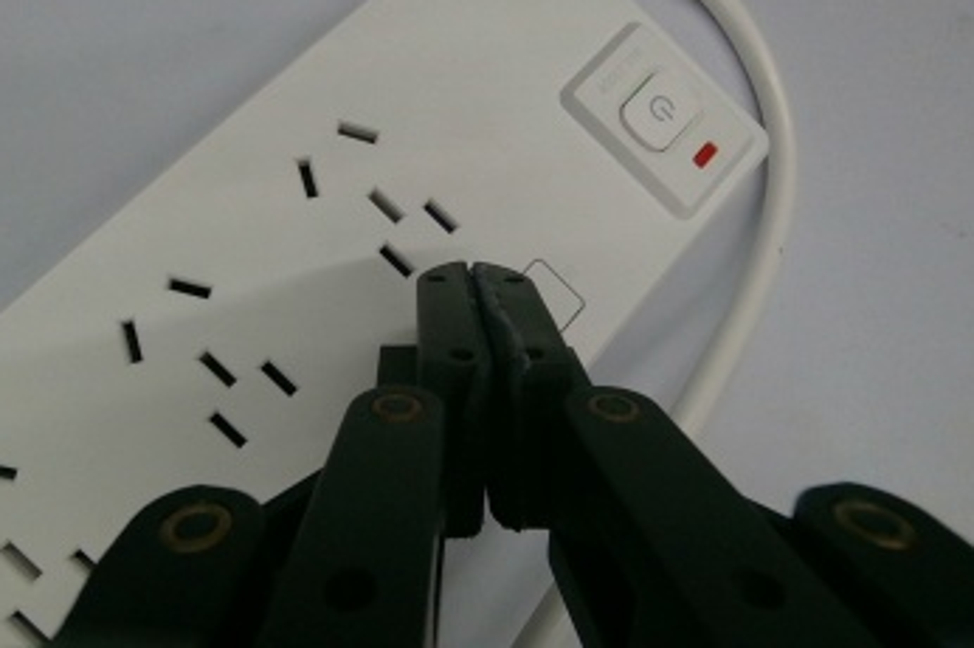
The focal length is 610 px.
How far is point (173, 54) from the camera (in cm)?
14.3
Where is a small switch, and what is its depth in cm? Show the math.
Position in the image: (662, 108)
Endpoints: (637, 90), (682, 131)
Size in pixels = sqrt((682 - 637)^2 + (131 - 90)^2) = 61 px
Actual size: about 1.3 cm
Distance from the camera = focal length * actual size / size in pixels = 610 * 1.3 / 61 = 13.0 cm
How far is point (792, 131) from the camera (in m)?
0.162
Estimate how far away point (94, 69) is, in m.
0.139
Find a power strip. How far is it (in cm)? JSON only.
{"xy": [496, 128], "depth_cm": 12.8}
